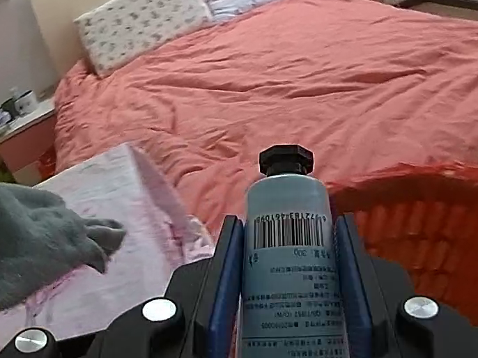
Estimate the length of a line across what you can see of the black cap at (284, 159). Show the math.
Real size ~ 1.6 cm
Edge pixels: (259, 160), (312, 158)
Size in pixels = sqrt((312 - 259)**2 + (160 - 158)**2) = 53 px
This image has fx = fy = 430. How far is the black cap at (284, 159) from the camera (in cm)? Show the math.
Distance from the camera = focal length * real size / size in pixels = 430 * 1.6 / 53 = 13.0 cm
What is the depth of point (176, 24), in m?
2.106
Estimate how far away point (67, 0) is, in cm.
202.1
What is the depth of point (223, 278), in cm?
9.2
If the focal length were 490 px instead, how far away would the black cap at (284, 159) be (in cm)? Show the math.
Distance from the camera = focal length * real size / size in pixels = 490 * 1.6 / 53 = 14.8 cm
